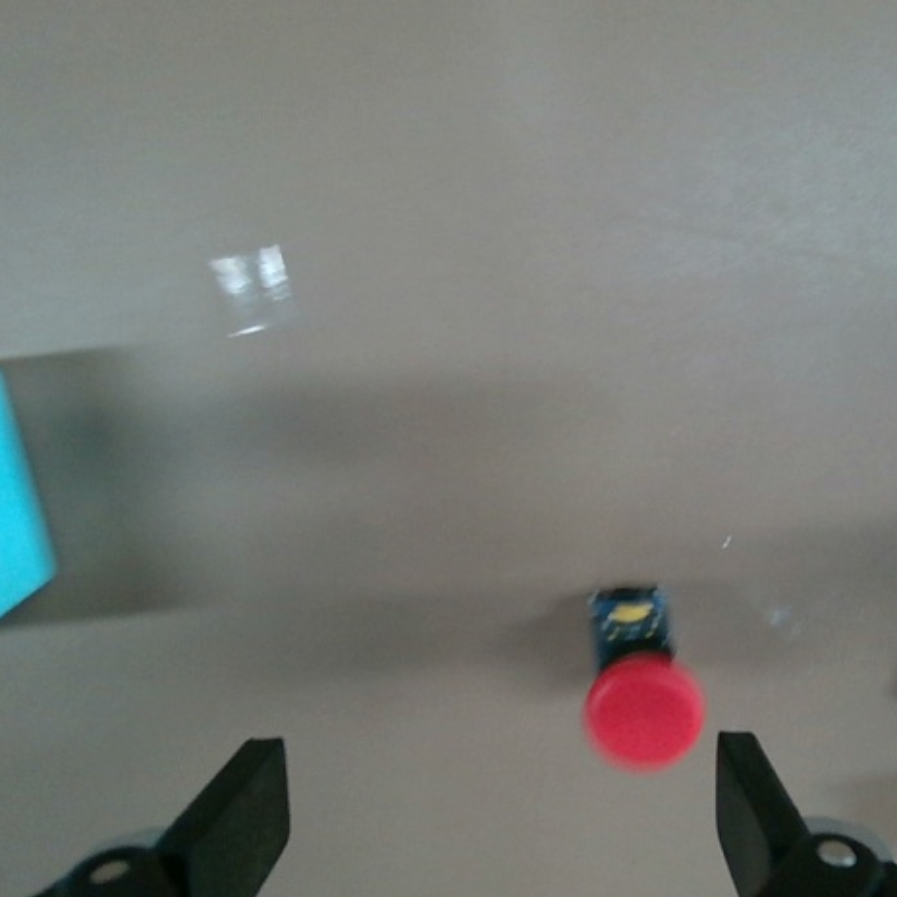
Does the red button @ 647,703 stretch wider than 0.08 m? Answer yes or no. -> no
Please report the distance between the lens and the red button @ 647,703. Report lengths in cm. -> roughly 23.9 cm
